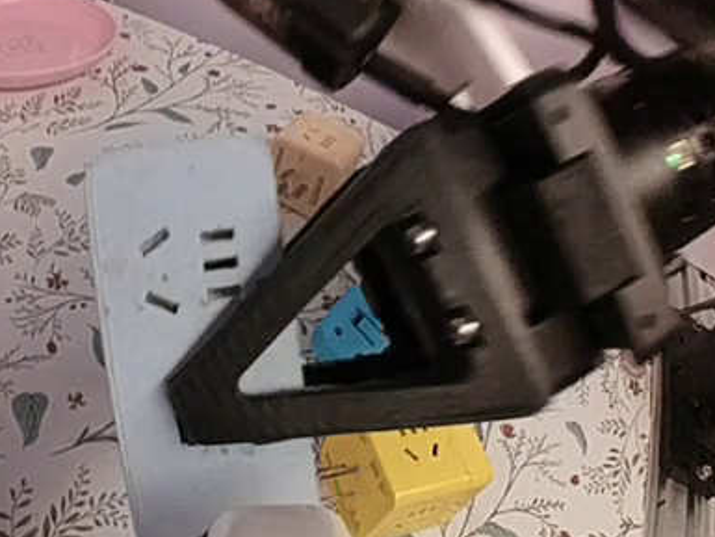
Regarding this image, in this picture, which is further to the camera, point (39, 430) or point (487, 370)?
point (39, 430)

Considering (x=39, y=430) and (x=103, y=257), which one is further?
(x=39, y=430)

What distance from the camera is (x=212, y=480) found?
0.136 metres

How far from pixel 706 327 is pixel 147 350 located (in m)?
0.562

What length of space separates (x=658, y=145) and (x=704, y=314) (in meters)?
0.502

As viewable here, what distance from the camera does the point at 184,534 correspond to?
134mm

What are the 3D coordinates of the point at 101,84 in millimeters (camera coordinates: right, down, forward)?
(-229, -169, 524)

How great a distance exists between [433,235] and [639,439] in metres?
0.380

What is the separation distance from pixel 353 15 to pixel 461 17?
0.026 metres

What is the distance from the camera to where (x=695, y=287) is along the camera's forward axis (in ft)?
2.031

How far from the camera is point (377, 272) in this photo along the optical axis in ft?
0.524

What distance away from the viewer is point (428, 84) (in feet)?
0.536

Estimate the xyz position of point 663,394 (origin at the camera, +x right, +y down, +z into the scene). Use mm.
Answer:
(253, 101, 472)

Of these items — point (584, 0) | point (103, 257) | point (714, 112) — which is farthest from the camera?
point (584, 0)

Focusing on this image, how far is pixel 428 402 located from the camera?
0.445 ft

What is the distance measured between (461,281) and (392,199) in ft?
0.072

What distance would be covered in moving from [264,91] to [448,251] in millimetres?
512

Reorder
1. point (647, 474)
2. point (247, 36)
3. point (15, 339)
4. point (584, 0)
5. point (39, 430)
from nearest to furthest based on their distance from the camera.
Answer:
1. point (39, 430)
2. point (15, 339)
3. point (647, 474)
4. point (584, 0)
5. point (247, 36)

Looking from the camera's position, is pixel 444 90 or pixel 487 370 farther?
pixel 444 90

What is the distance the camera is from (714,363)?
0.442 metres

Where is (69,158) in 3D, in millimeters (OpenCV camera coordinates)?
(-216, -84, 439)

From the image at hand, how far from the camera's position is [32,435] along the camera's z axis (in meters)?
0.283

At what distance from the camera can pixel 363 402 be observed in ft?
0.447
